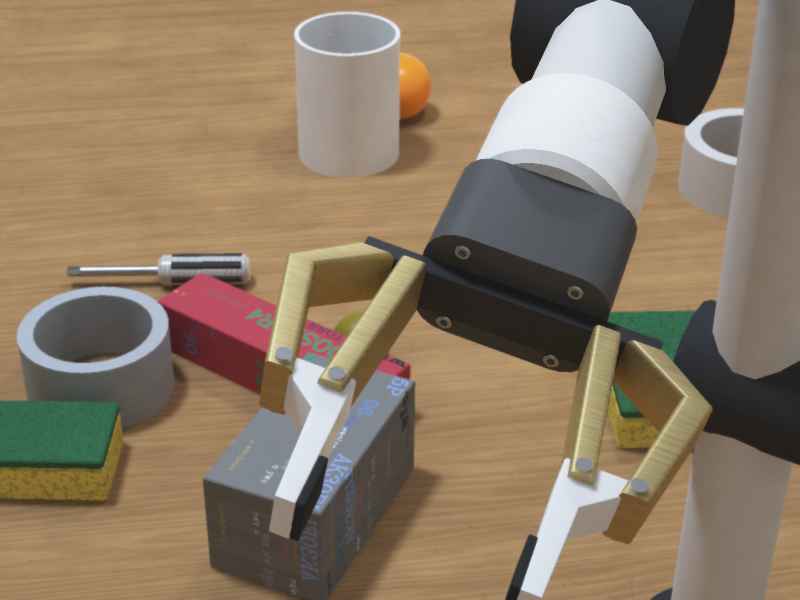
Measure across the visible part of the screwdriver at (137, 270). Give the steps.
Physical span ≈ 13.2 cm
Endpoints: (67, 271), (249, 269)
Span in the image = √((249 - 67)² + (271 - 269)²) = 182 px
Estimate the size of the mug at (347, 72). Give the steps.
Physical span ≈ 13.8 cm
Endpoints: (347, 12), (347, 177)
Span in the image = 177 - 12 = 165 px
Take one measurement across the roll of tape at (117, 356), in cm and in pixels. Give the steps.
Physical span ≈ 9.3 cm
Endpoints: (22, 366), (170, 351)
Span in the image = √((170 - 22)² + (366 - 351)²) = 149 px
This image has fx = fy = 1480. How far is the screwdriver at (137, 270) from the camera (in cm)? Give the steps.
Depth = focal length · physical span / span in the image = 1480 · 13.2 / 182 = 107.3 cm
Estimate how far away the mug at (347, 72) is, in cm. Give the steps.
Depth = focal length · physical span / span in the image = 1480 · 13.8 / 165 = 123.8 cm
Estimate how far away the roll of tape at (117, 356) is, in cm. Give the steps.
Depth = focal length · physical span / span in the image = 1480 · 9.3 / 149 = 92.4 cm
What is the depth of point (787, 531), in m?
0.869
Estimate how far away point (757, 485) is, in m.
0.672
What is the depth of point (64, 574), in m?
0.835
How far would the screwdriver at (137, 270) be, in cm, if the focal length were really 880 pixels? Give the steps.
Depth = focal length · physical span / span in the image = 880 · 13.2 / 182 = 63.8 cm
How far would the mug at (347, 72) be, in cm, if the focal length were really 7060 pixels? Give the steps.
Depth = focal length · physical span / span in the image = 7060 · 13.8 / 165 = 590.5 cm
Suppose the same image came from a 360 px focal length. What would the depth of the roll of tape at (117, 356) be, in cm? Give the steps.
Depth = focal length · physical span / span in the image = 360 · 9.3 / 149 = 22.5 cm
